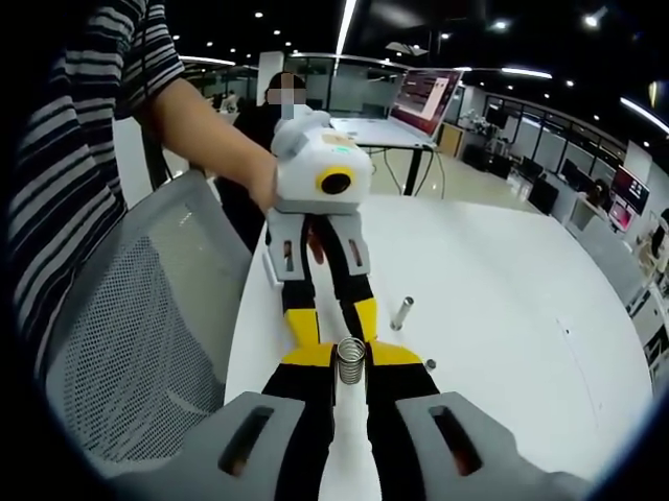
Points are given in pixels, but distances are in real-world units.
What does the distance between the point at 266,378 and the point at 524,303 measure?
450mm

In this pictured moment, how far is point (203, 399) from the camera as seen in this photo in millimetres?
170

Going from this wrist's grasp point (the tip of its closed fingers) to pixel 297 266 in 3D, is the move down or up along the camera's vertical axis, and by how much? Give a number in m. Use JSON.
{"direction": "up", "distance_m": 0.047}

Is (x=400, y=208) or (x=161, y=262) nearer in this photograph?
(x=161, y=262)

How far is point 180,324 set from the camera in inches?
7.46

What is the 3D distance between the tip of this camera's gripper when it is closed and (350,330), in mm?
47

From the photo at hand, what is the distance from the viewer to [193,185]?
0.25 metres

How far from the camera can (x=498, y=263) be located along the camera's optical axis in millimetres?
398

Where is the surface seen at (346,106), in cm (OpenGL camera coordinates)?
(8.6, 327.0, -440.4)

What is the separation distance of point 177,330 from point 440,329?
33.3 centimetres

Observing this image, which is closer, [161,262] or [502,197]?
[161,262]

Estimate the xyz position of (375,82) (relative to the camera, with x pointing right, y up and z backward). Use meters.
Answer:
(0.770, 3.859, -4.100)

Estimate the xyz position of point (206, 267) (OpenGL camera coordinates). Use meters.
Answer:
(-0.182, -0.027, -0.255)

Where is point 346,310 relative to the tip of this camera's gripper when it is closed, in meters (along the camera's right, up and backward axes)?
(-0.001, 0.012, -0.047)

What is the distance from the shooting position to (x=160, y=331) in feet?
0.53

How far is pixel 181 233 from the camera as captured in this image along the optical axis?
22.3 centimetres

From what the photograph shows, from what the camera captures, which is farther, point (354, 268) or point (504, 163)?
point (504, 163)

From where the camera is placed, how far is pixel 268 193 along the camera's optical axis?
194 millimetres

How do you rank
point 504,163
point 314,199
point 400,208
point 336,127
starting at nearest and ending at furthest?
point 314,199, point 400,208, point 336,127, point 504,163

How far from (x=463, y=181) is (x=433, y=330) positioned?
3.89 meters

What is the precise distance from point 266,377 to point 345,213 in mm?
195

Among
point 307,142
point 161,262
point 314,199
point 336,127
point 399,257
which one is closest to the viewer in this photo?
point 307,142

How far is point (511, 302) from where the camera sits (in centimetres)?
31.4

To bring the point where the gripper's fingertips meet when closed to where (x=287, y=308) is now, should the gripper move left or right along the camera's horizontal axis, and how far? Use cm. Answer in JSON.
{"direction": "left", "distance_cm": 4.3}

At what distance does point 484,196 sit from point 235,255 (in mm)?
3670

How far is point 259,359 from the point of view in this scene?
22.1cm

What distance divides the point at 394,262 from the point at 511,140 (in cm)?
549.1
